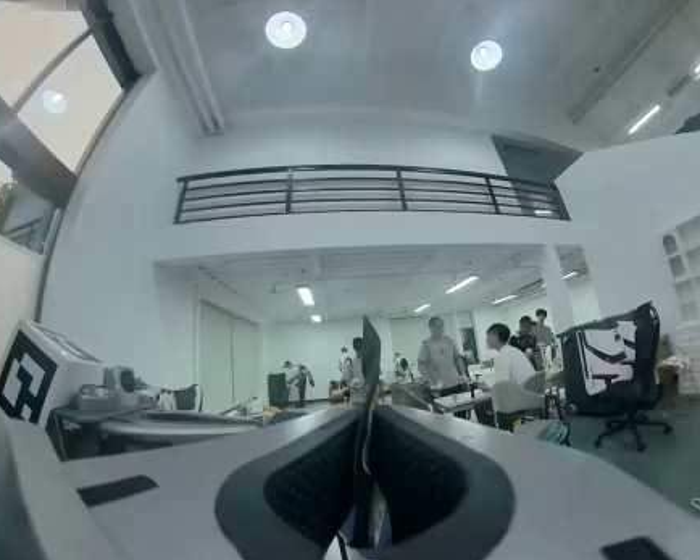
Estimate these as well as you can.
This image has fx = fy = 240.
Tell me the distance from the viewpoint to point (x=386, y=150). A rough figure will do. 3.9 m
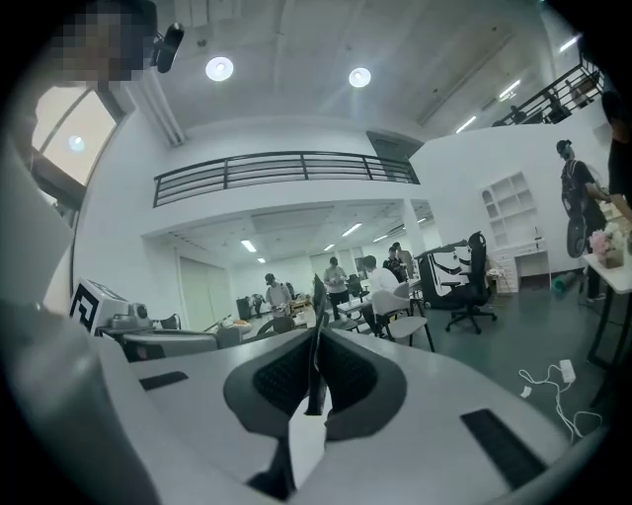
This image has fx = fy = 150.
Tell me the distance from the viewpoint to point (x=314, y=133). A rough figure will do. 3.5 m
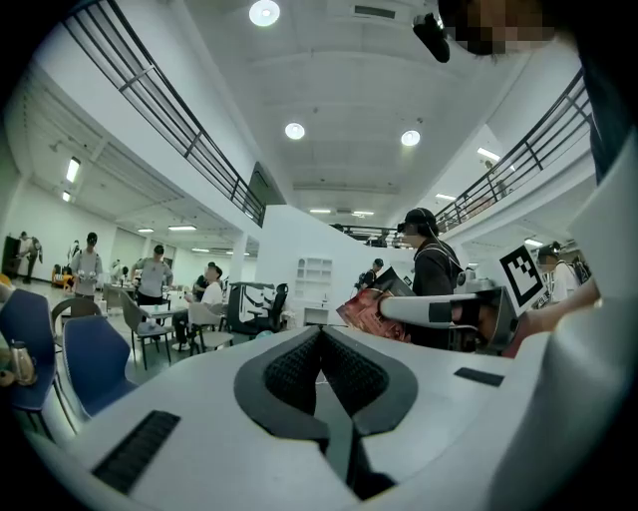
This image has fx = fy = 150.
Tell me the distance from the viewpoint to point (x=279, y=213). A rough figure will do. 5.2 m
